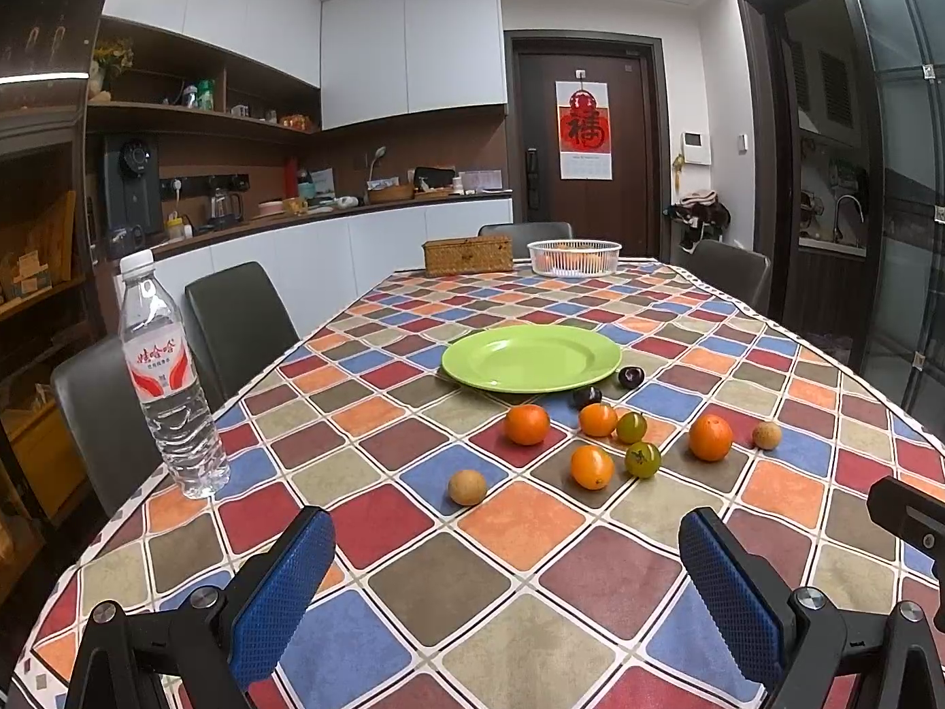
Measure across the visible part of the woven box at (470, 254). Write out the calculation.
Physical size ≈ 24.1 cm
Opposite edges: (424, 258), (511, 252)
Apparent size = √((511 - 424)² + (258 - 252)²) = 87 px
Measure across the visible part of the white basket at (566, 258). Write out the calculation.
Physical size ≈ 23.1 cm
Opposite edges: (531, 258), (618, 258)
Apparent size = 618 - 531 = 87 px
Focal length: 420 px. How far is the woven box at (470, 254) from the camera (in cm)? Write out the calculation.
Depth = focal length · physical size / apparent size = 420 · 24.1 / 87 = 116.3 cm
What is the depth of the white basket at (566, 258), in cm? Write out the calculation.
Depth = focal length · physical size / apparent size = 420 · 23.1 / 87 = 111.5 cm
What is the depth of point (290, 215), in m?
1.85
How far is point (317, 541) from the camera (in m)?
0.10
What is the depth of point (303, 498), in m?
0.30
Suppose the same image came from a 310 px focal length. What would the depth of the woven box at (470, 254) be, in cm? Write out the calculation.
Depth = focal length · physical size / apparent size = 310 · 24.1 / 87 = 85.9 cm
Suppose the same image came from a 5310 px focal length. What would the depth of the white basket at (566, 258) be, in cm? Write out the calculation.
Depth = focal length · physical size / apparent size = 5310 · 23.1 / 87 = 1409.9 cm
